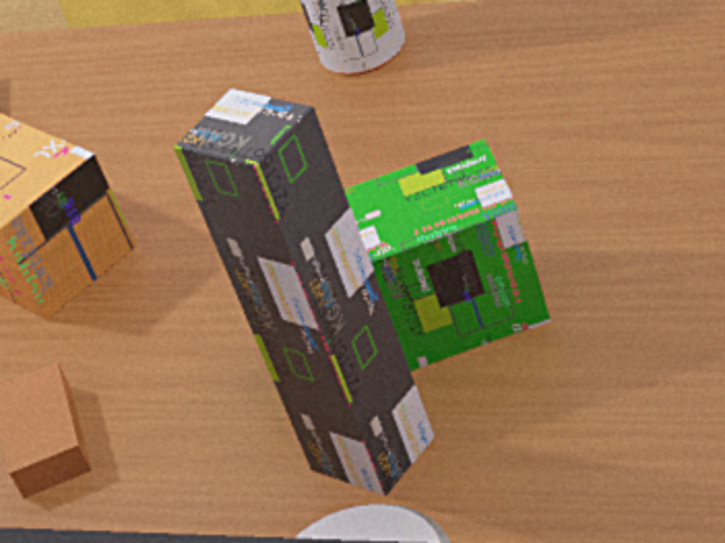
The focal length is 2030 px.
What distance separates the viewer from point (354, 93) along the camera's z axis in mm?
1196

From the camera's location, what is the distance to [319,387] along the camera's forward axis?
0.91 meters

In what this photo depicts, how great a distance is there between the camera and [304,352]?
35.12 inches

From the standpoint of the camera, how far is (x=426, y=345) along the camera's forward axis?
99.0cm
